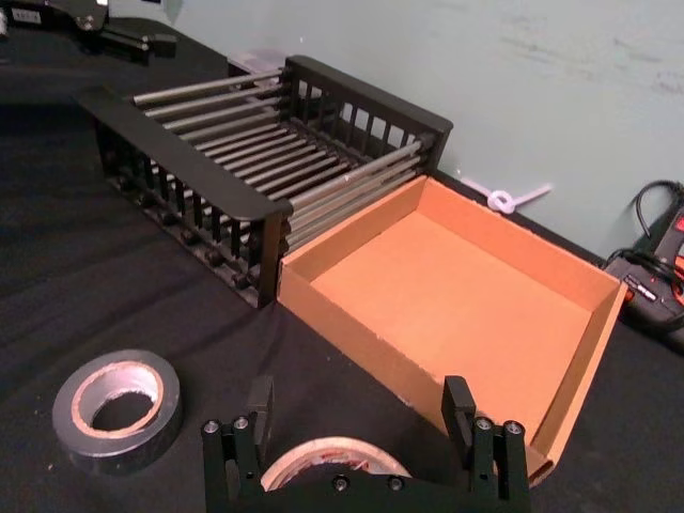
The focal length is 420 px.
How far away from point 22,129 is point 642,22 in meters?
0.585

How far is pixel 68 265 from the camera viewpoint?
0.306 meters

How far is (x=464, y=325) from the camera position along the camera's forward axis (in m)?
0.329

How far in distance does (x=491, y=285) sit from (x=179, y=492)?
0.282 meters

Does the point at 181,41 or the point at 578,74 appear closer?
the point at 578,74

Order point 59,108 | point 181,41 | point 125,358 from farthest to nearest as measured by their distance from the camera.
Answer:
point 181,41
point 59,108
point 125,358

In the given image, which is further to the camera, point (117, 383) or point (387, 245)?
point (387, 245)

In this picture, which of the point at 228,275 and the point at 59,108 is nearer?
the point at 228,275

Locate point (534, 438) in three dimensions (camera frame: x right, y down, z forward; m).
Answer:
(0.119, 0.110, 0.262)

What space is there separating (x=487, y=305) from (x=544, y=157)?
0.594 ft

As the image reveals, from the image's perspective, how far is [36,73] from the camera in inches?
21.31

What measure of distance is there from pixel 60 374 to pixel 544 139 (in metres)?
0.446

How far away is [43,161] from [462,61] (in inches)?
16.91

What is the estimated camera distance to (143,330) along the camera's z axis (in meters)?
0.275

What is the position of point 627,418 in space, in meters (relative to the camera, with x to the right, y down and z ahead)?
(0.191, 0.105, 0.281)

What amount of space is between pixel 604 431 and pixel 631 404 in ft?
0.122

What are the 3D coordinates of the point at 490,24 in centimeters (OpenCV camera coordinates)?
(14.2, -23.3, 40.6)

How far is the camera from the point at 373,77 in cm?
52.3

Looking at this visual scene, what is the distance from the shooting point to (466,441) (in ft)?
0.500

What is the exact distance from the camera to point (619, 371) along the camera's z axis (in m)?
0.312

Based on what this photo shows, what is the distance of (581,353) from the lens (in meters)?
0.300

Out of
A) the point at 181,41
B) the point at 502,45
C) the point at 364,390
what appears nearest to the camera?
the point at 364,390

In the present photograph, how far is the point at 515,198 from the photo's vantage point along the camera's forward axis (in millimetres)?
460
